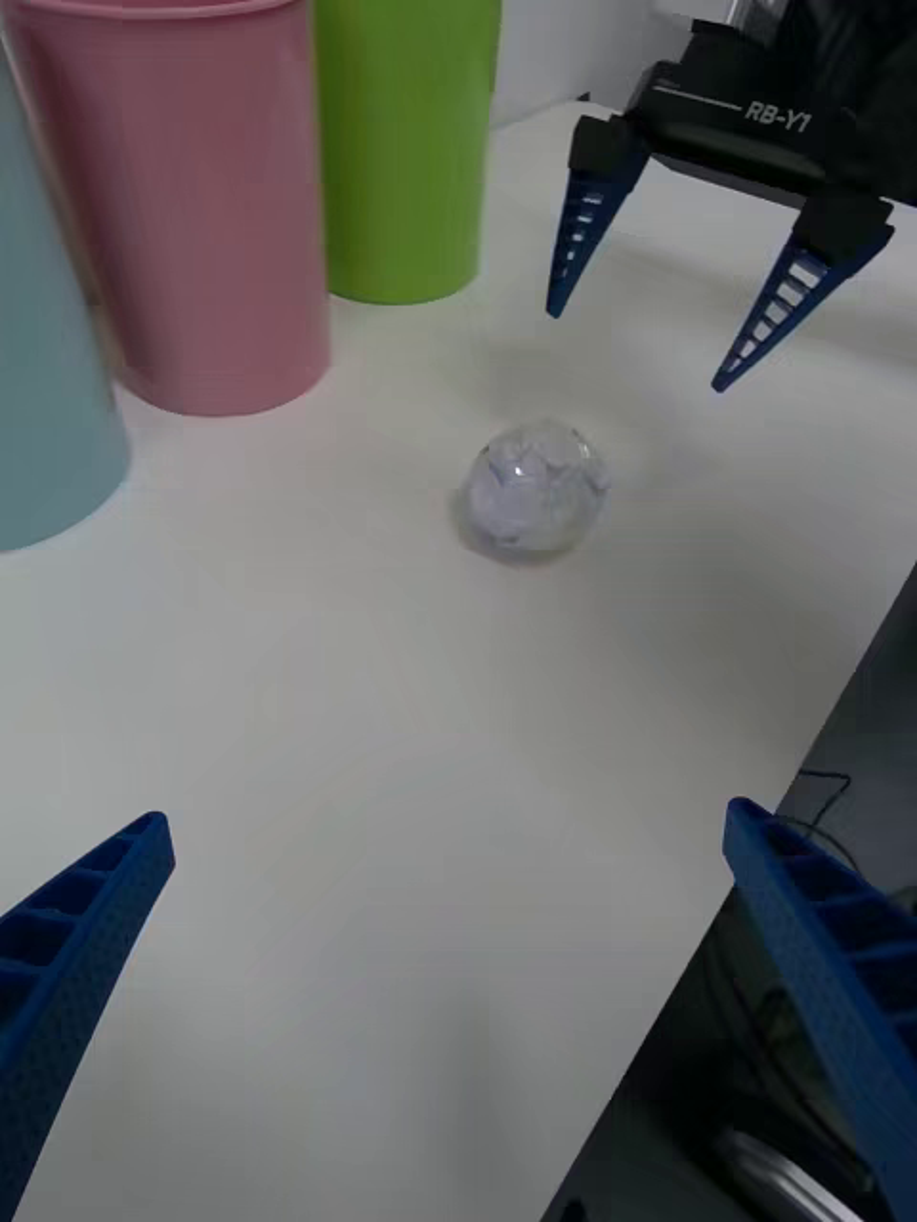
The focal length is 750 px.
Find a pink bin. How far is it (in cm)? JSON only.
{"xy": [191, 176], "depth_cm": 38.0}
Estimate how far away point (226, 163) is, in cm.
38.1
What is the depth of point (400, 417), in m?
0.518
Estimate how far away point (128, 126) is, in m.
0.358
